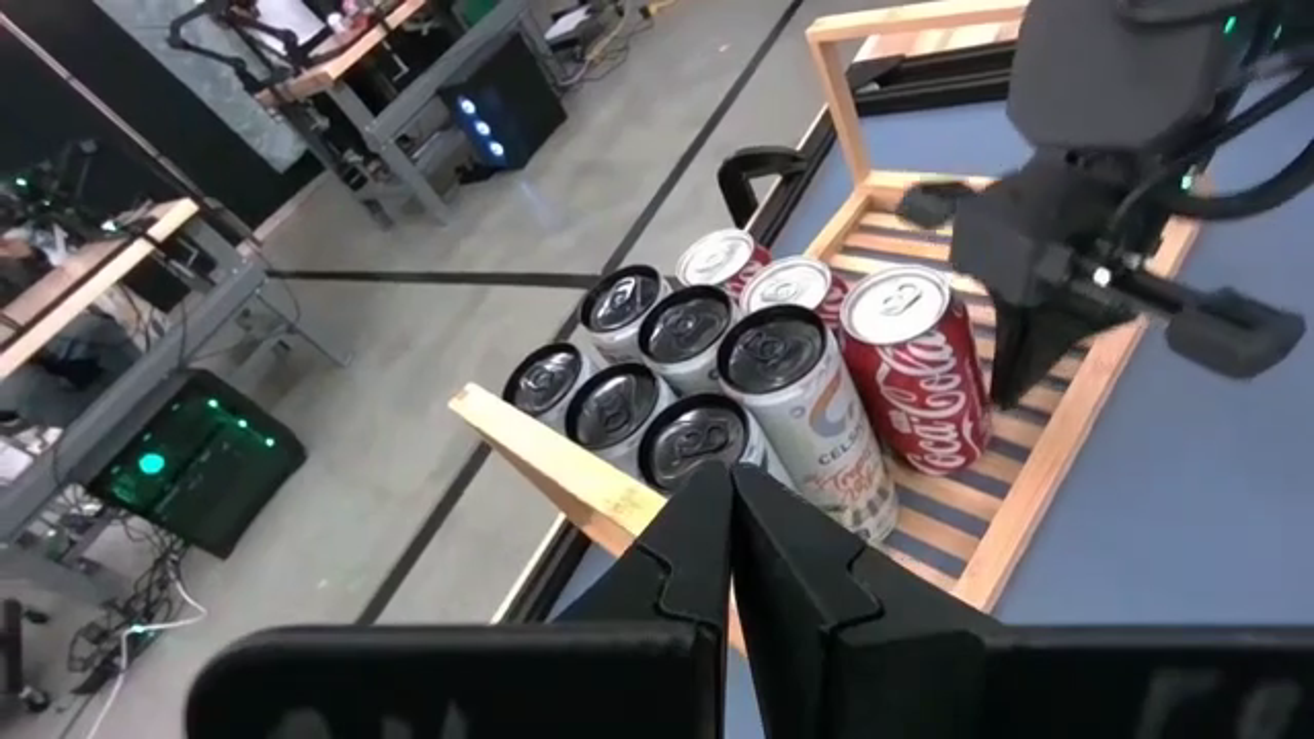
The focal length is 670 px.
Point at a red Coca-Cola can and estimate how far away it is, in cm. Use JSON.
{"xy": [910, 347], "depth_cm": 32.6}
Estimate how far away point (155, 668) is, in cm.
190.1
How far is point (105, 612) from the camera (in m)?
2.179
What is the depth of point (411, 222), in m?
3.274
